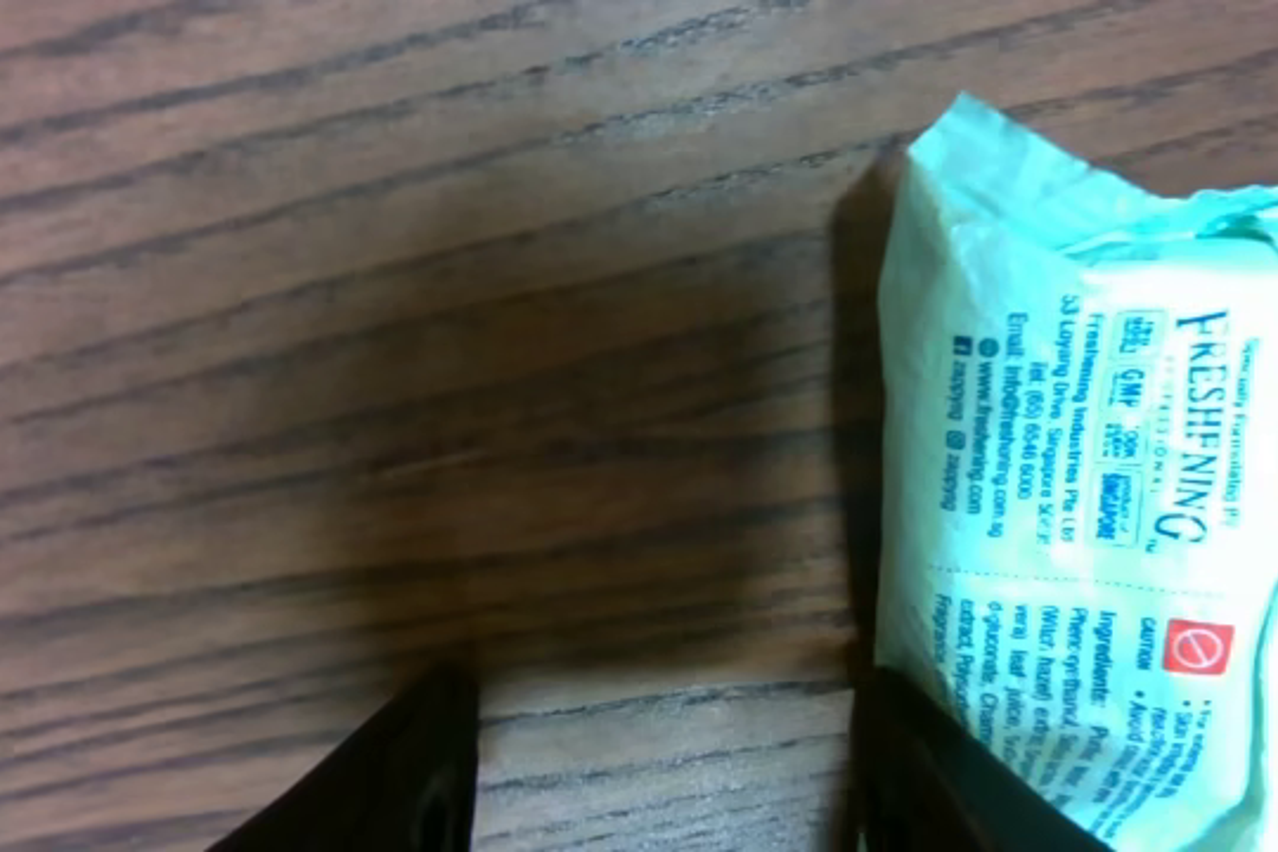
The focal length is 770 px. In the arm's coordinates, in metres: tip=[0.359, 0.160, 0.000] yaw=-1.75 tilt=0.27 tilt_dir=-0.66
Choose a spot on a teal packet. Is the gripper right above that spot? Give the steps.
Teal packet: at (1165, 576)
Going straight down, the gripper lands at: (680, 674)
Gap right in the picture ≈ 0.042 m
Gap up in the picture ≈ 0.025 m
Picture right, in the arm's axes = (cos(yaw), sin(yaw)) = (cos(-1.75), sin(-1.75)) = (-0.178, -0.984)
Picture up, in the arm's axes = (-sin(yaw), cos(yaw)) = (0.984, -0.178)
Move = gap right × picture right + gap up × picture up = 0.042 × (-0.178, -0.984) + 0.025 × (0.984, -0.178) = (0.017, -0.046) m
Goal = tip + move = (0.359, 0.160) + (0.017, -0.046) = (0.376, 0.114) m
Length of the move = √(0.017² + (-0.046)²) = 0.049 m
Lined up (within 0.02 m)? 0.049 ≥ 0.02, so no
